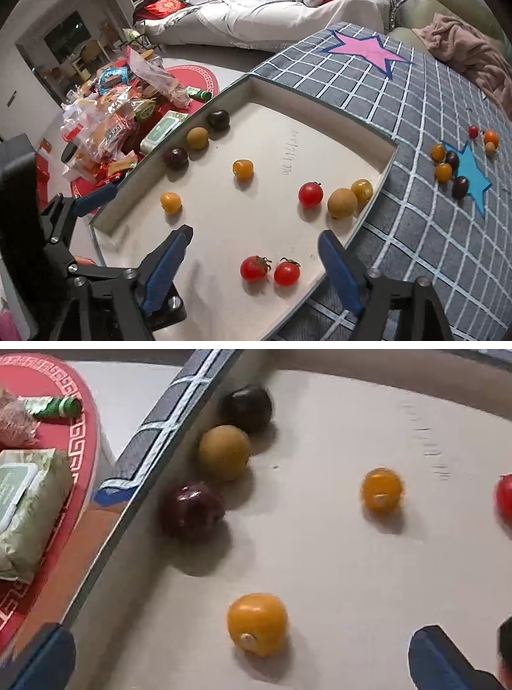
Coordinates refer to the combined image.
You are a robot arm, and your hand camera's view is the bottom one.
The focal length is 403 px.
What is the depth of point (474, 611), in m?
0.15
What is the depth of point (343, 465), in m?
0.20
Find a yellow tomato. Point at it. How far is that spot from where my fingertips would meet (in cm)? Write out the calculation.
Where the fingertips would meet: pixel (239, 615), depth ≈ 13.1 cm
Yellow tomato: pixel (256, 622), depth ≈ 13.5 cm
Forward = object depth - fingertip depth = 13.5 - 13.1 = 0.4 cm
Right of the fingertips ≈ 0.6 cm
Down from the fingertips ≈ 0.4 cm
Total distance = √(forward² + right² + down²) = √(0.4² + 0.6² + 0.4²) = 0.8 cm
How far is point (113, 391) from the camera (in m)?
1.14
